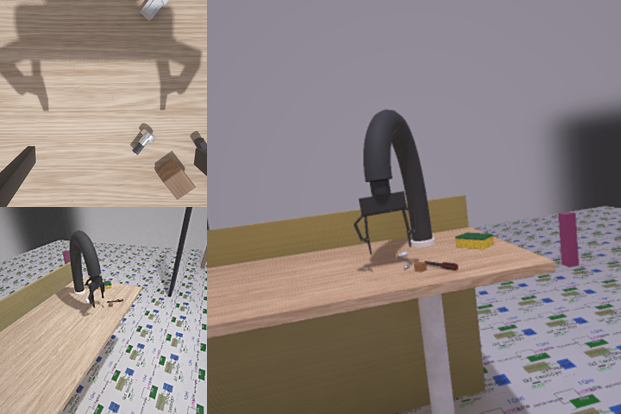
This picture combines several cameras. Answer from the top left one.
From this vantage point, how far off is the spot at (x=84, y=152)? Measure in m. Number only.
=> 0.175
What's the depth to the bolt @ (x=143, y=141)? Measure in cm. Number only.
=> 16.7
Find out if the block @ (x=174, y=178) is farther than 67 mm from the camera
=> yes
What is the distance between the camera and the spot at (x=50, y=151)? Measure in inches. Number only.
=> 6.7
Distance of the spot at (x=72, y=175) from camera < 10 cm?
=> no
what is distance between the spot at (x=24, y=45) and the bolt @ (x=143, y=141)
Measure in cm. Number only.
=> 14.3
